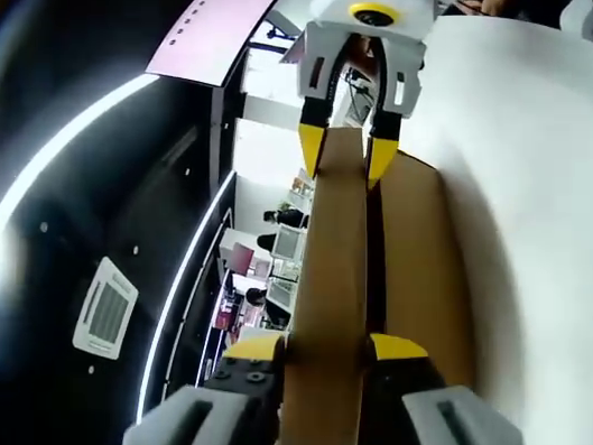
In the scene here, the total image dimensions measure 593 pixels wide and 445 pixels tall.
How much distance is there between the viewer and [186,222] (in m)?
4.023

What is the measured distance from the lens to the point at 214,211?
5295 millimetres

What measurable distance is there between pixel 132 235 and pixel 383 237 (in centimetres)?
326.4

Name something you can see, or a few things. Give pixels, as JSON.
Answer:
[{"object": "smooth white table", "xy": [572, 220]}]

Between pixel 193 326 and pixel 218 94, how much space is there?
16.856 feet

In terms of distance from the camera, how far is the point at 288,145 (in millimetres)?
5320

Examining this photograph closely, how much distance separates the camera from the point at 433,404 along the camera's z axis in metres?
0.045

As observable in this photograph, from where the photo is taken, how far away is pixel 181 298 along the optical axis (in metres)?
4.420

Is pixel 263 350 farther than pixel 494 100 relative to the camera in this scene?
No

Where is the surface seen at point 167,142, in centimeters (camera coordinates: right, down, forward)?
(-186.1, -114.2, 289.8)

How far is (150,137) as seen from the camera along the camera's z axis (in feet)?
8.194

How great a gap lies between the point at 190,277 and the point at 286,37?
15.876 ft

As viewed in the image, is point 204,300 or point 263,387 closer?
point 263,387

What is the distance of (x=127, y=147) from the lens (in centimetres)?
211.4

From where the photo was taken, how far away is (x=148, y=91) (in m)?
2.119

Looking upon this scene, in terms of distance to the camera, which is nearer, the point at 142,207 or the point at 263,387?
the point at 263,387

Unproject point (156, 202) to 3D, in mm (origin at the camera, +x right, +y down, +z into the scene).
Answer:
(-2027, -308, 2982)

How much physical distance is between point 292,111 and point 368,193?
17.020 feet
